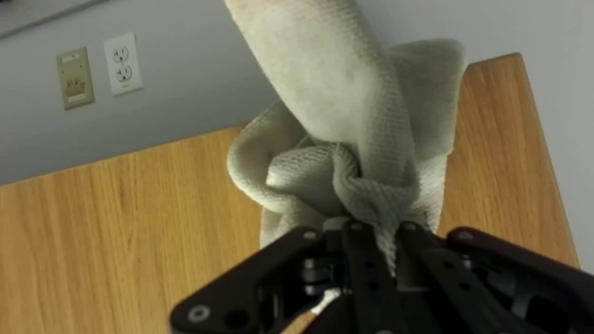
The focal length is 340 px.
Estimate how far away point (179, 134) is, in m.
0.645
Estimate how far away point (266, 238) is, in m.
0.166
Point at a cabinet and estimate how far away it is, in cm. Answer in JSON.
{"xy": [115, 231], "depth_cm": 23.7}
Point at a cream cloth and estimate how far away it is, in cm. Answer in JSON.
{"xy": [325, 69], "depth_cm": 14.8}
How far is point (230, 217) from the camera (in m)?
0.219
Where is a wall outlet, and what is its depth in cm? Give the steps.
Location: (123, 64)
Opposite edges: (118, 36), (128, 91)
Apparent span = sqrt((128 - 118)**2 + (91 - 36)**2) = 56 px
Real span ~ 11.8 cm
Depth = focal length * real span / apparent span = 340 * 11.8 / 56 = 71.6 cm
